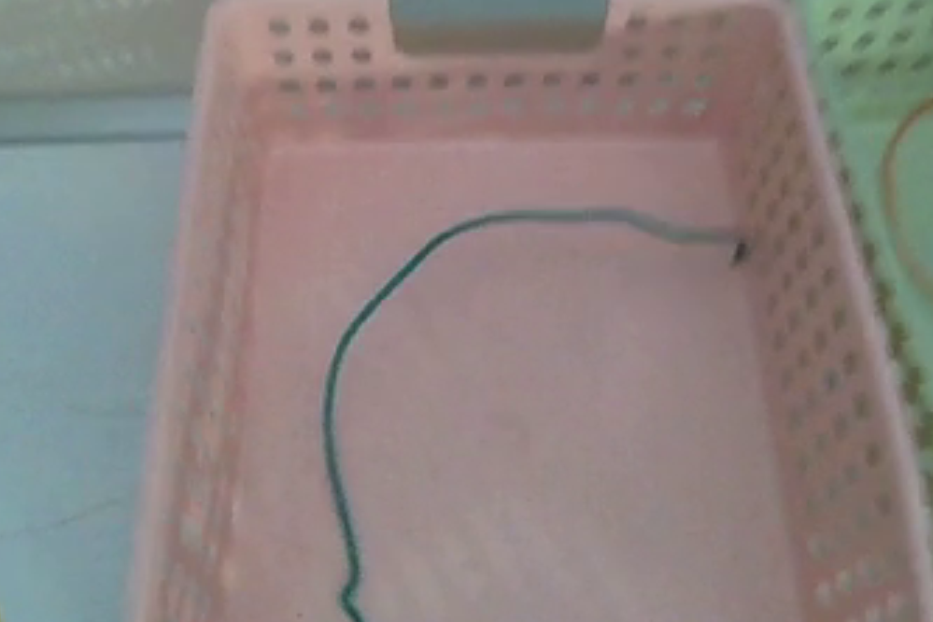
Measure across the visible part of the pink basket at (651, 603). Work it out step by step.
True span ≈ 21.1 cm
Opposite edges: (152, 443), (902, 422)
Apparent span = √((902 − 152)² + (443 − 422)²) = 750 px
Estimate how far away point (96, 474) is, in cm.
38.8
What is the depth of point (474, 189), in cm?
44.6
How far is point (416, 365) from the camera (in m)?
0.406
